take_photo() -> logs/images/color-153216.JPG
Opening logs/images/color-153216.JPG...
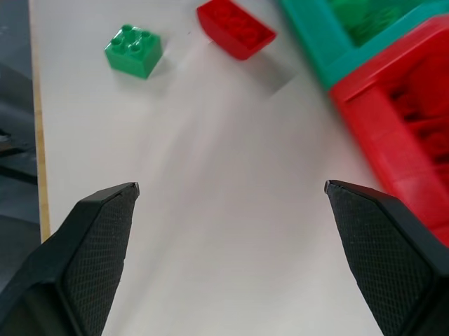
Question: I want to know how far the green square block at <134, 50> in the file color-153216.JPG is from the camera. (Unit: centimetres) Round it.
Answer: The depth is 21cm.

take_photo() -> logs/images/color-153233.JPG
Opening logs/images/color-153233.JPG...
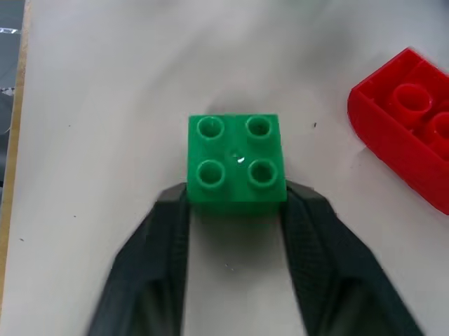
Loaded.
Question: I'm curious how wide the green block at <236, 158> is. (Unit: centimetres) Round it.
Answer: Around 3cm, I'd say.

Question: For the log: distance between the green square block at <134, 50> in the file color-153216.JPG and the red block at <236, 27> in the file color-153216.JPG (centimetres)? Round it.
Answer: About 8cm, straight-line.

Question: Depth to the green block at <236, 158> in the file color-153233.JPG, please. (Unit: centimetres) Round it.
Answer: The depth is 9cm.

